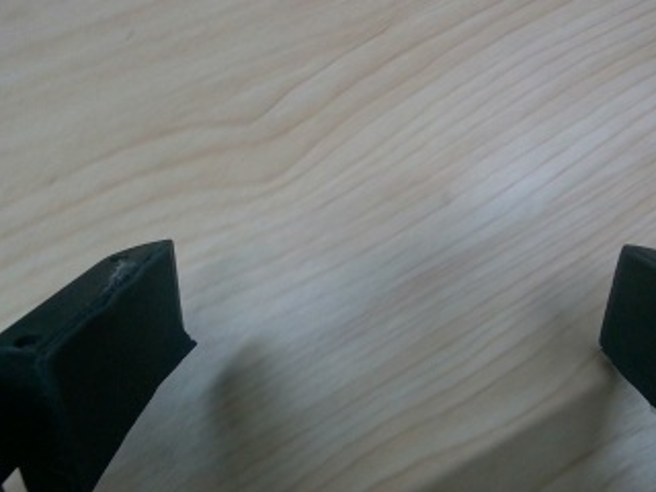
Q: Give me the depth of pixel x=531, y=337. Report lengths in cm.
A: It's about 9.8 cm away.
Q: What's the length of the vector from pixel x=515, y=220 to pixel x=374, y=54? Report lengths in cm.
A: Somewhere around 7.6 cm.
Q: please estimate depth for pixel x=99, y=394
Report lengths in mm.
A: It's about 67 mm away.
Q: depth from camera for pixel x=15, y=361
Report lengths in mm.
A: It's about 57 mm away.
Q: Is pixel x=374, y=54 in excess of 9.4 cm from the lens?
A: Yes.
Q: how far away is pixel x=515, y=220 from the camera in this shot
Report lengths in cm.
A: The camera is 11.2 cm from pixel x=515, y=220.
